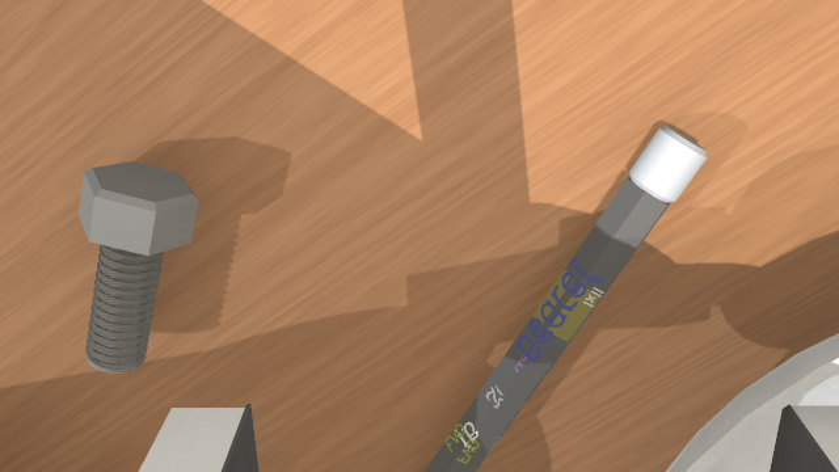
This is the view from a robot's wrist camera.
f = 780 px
shift to point the fingers at the bolt at [126, 275] (cm) = 7 to the left, 2 up
fingers-to-point at [251, 203] vertical offset, gripper frame (cm) = 3 up
Cam view up-or-down from the tool axis for the pencil at [573, 296] = up
jaw tips to the bolt at [126, 275] forward along the gripper's pointing direction (cm) = 2
